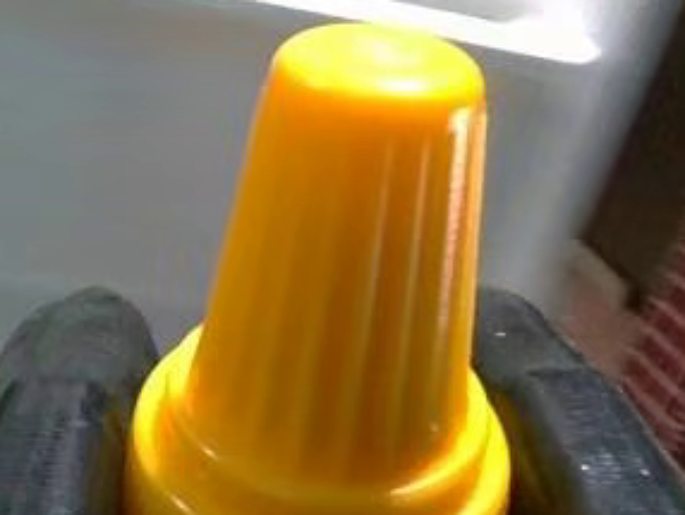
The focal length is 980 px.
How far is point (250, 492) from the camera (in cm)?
6.5
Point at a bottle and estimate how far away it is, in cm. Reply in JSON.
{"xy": [314, 425], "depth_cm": 6.3}
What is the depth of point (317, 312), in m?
0.06
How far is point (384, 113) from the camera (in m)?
0.06
